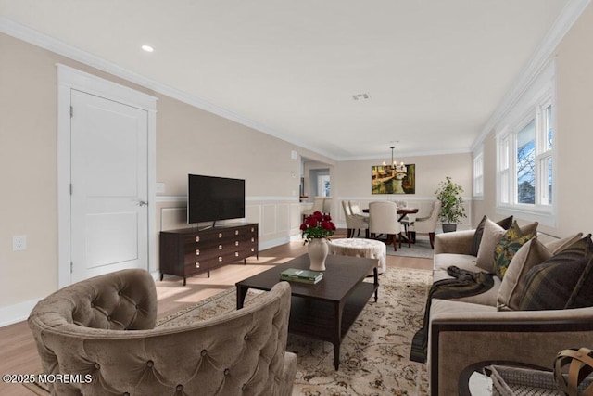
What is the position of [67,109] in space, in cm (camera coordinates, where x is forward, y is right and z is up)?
(270, -217, 83)

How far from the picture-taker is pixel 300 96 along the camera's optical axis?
12.9ft

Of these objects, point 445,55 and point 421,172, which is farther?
point 421,172

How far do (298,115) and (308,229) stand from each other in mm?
2957

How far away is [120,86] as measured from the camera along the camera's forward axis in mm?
3154

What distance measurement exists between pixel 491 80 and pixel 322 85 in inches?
77.5

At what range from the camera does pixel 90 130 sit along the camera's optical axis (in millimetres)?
2898

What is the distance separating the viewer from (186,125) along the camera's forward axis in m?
3.95

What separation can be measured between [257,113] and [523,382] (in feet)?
15.0

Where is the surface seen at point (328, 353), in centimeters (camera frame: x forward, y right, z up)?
(193, 22, -105)

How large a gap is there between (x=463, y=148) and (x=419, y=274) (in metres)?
5.36

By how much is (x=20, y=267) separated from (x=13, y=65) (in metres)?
1.69

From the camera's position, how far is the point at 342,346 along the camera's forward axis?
2004 mm

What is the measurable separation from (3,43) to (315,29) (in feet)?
8.36

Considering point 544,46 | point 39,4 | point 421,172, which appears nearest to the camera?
point 39,4

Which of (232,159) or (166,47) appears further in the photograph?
(232,159)

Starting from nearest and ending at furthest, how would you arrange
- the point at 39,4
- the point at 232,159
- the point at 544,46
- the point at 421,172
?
the point at 39,4 → the point at 544,46 → the point at 232,159 → the point at 421,172

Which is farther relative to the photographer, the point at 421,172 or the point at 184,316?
the point at 421,172

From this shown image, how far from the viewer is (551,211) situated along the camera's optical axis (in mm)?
2520

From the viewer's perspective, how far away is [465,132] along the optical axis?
19.2ft

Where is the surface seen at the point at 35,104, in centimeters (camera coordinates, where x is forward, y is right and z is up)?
(250, -229, 82)

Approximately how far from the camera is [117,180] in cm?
313

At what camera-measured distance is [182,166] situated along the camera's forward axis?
388cm
